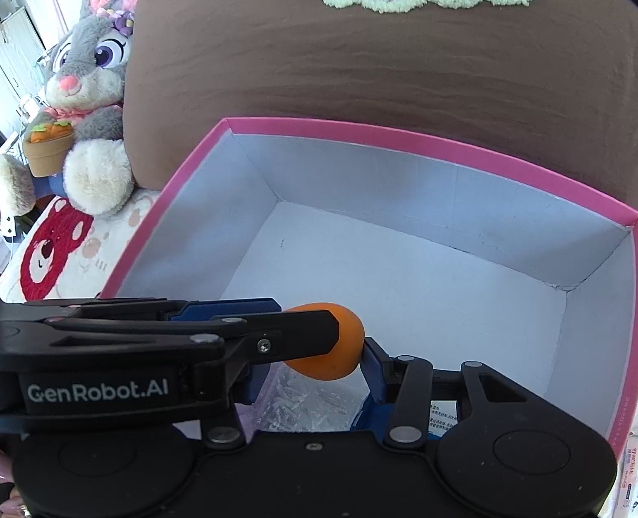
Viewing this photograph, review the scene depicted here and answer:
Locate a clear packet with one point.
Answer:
[312, 399]

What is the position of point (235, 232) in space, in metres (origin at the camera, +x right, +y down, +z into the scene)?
(-0.073, -0.024, 0.266)

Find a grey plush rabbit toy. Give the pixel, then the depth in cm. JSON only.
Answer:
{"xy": [89, 73], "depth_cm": 29.6}

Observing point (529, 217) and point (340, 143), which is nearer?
point (529, 217)

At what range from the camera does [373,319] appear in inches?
8.64

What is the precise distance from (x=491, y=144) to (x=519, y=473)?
15.4 centimetres

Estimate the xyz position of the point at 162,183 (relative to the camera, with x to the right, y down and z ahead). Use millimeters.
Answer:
(-203, -102, 357)

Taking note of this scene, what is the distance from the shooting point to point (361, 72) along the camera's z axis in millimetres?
155

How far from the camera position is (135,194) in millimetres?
410

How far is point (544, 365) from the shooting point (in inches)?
6.42

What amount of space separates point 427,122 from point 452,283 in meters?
0.118

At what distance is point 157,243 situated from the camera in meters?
0.198

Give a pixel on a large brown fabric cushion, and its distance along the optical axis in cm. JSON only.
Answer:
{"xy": [358, 65], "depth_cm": 15.3}

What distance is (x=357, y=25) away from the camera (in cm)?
13.8

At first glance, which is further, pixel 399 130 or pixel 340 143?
pixel 340 143

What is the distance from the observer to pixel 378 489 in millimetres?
40

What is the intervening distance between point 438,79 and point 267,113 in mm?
125

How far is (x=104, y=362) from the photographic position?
0.049 meters

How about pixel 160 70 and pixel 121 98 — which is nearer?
pixel 160 70

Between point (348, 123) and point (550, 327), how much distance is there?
196 mm
